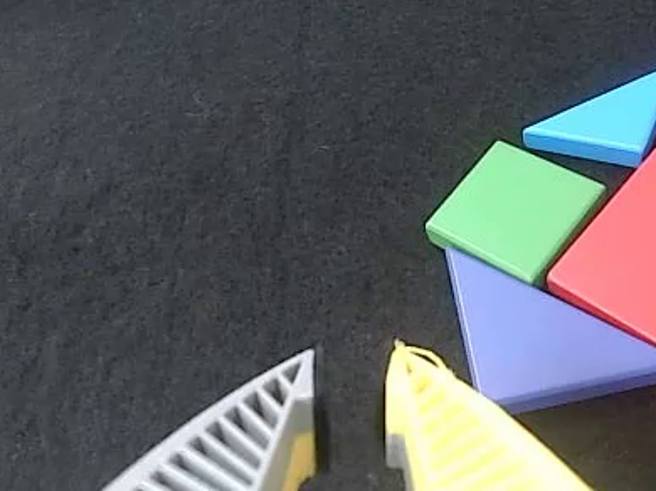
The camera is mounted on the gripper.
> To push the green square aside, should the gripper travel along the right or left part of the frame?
right
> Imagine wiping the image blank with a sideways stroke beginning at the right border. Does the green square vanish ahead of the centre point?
yes
